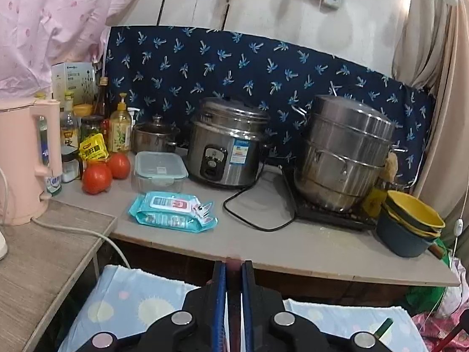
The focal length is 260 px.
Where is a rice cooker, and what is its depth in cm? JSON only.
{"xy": [226, 145], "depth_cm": 73.8}
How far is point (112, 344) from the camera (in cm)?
6.0
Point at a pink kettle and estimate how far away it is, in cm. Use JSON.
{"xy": [20, 162], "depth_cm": 36.6}
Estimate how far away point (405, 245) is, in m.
0.656
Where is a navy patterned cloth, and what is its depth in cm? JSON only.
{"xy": [254, 65], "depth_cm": 88.6}
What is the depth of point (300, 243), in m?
0.638
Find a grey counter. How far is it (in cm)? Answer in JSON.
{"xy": [317, 256], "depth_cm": 60.4}
